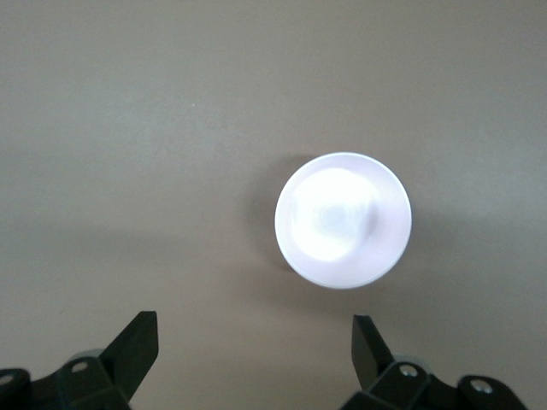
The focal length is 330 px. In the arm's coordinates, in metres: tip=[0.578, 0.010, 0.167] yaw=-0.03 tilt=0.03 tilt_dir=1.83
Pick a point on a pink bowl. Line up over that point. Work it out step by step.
Pink bowl: pixel (342, 219)
Going straight down, the gripper lands at: (267, 260)
Offset right in the picture ≈ 0.075 m
Offset up in the picture ≈ 0.040 m
Picture right, in the arm's axes = (cos(yaw), sin(yaw)) = (cos(-0.03), sin(-0.03)) = (1.000, -0.030)
Picture up, in the arm's axes = (-sin(yaw), cos(yaw)) = (0.030, 1.000)
Move = offset right × picture right + offset up × picture up = 0.075 × (1.000, -0.030) + 0.040 × (0.030, 1.000) = (0.076, 0.038) m
Target = tip + move = (0.578, 0.010) + (0.076, 0.038) = (0.654, 0.048) m
Length of the move = √(0.076² + 0.038²) = 0.085 m
Lined up before the move (within 0.02 m)? 0.085 ≥ 0.02, so no
